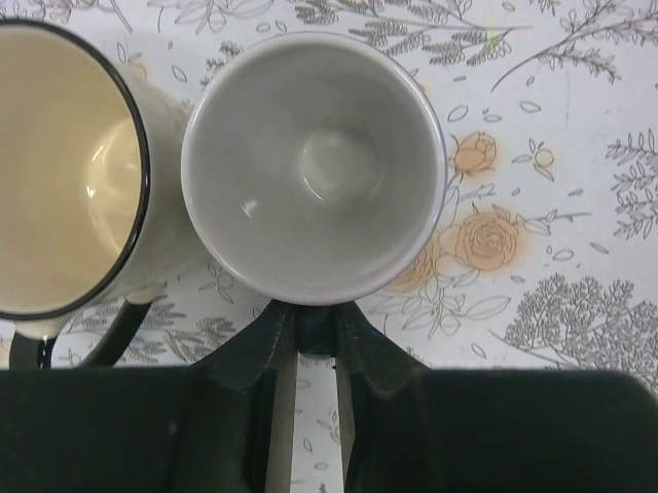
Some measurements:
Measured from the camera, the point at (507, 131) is 7.0 inches away.
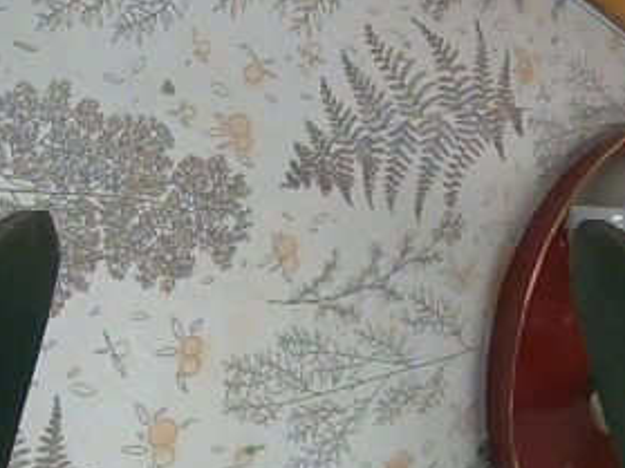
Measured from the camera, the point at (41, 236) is 5.7 inches away.
